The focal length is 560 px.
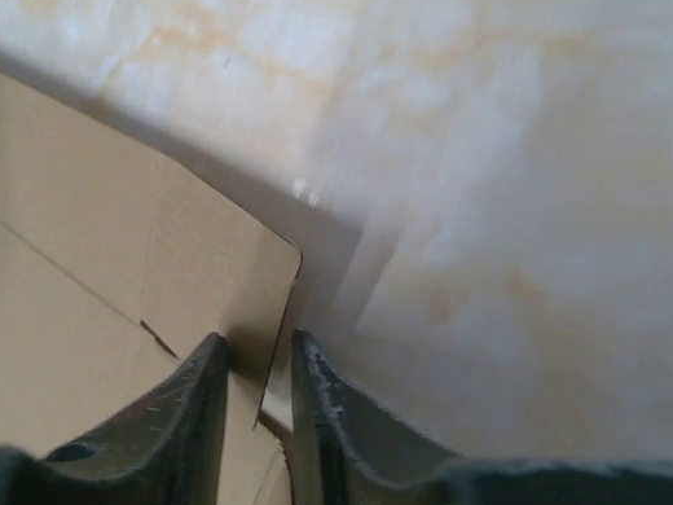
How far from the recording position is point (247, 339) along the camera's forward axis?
15.6 centimetres

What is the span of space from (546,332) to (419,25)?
0.241 feet

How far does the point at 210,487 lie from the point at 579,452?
3.06 inches

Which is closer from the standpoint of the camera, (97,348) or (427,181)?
(427,181)

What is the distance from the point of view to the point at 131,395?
0.184 meters

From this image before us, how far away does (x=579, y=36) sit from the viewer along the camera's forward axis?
117 mm

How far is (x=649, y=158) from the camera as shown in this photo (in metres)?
0.112

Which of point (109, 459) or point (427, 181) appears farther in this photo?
point (427, 181)

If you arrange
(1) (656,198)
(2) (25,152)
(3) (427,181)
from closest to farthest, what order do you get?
(1) (656,198) → (3) (427,181) → (2) (25,152)

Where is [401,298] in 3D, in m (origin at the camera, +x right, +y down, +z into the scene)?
(0.015, 0.011, 0.137)

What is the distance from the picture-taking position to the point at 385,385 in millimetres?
140

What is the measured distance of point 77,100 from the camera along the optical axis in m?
0.189

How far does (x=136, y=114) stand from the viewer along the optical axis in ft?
0.574

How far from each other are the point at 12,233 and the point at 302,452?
0.152m

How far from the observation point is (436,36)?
0.129m

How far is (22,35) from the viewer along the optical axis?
20.2 centimetres

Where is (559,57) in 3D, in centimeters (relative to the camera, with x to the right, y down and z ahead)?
(4.4, -3.9, 11.8)

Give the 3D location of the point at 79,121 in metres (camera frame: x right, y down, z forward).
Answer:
(-0.087, -0.045, 0.183)

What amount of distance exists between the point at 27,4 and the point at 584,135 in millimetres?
196

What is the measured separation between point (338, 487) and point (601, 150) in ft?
0.277

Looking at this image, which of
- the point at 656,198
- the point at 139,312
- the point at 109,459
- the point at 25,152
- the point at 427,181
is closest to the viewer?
the point at 109,459

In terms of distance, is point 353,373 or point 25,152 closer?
point 353,373
